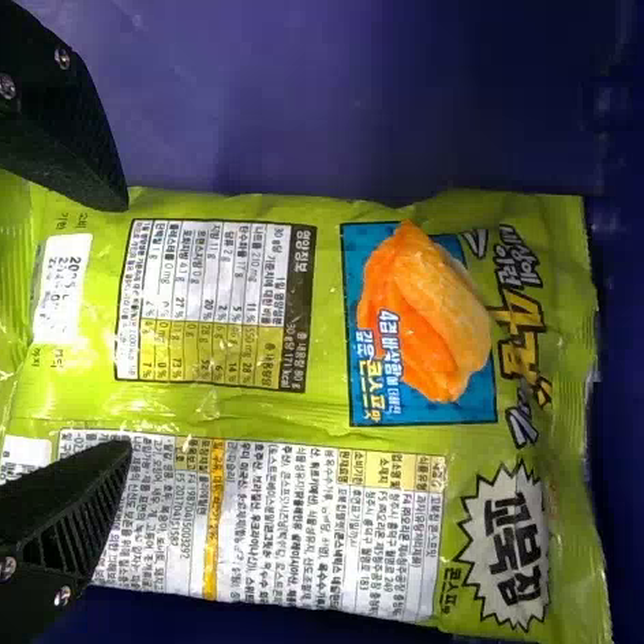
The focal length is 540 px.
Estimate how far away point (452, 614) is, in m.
0.172
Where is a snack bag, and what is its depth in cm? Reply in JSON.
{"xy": [328, 411], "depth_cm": 17.2}
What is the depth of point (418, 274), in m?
0.176
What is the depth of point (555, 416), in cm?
18.6
